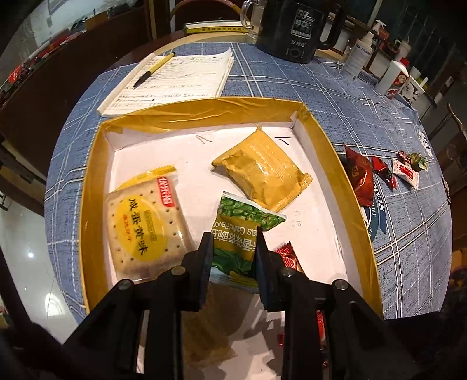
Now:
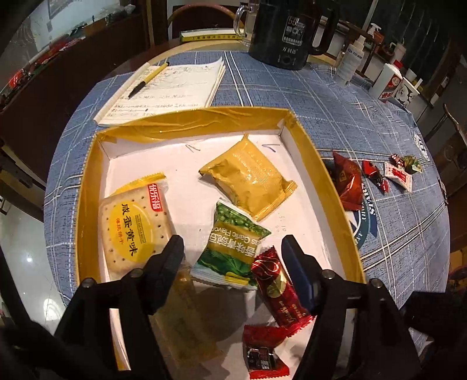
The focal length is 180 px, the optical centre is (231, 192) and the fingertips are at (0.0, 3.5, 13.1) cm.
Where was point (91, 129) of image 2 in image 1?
[95, 120]
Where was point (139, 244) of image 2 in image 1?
[149, 242]
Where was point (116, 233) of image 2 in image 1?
[123, 231]
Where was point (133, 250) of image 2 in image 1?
[143, 248]
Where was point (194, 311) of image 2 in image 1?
[209, 310]
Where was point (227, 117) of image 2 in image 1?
[240, 108]
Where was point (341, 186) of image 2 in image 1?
[354, 182]
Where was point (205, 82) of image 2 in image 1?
[214, 73]
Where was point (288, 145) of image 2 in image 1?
[301, 138]
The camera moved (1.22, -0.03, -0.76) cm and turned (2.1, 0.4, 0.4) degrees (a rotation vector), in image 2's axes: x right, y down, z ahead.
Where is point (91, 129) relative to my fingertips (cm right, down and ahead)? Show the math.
In image 1: (95, 120)
Lens distortion: too large to triangulate
Estimated depth ≈ 20.3 cm
Right of the camera ≈ -21.8 cm
Down from the camera ≈ -9.7 cm
Offset = (right, down, depth) - fingertips = (-21.8, -9.7, 20.3) - (0.0, 3.5, 13.1) = (-21.8, -13.2, 7.2) cm
Between the fingers? no
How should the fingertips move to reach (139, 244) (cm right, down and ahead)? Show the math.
In image 1: (149, 242)
Lens distortion: too large to triangulate
Estimated depth ≈ 12.8 cm
Right of the camera ≈ -7.5 cm
Down from the camera ≈ 4.2 cm
Offset = (right, down, depth) - fingertips = (-7.5, 4.2, 12.8) - (0.0, 3.5, 13.1) = (-7.5, 0.7, -0.3) cm
Between the fingers? no
